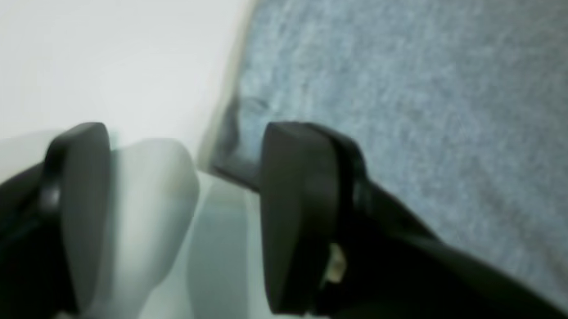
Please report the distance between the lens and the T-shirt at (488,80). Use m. About 0.214 m
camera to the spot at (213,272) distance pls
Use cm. About 15.2 cm
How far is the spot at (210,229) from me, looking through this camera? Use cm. About 15.1 cm
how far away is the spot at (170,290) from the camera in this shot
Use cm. About 14.5 cm
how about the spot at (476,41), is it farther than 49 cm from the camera No
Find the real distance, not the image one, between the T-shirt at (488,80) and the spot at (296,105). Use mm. About 96 mm
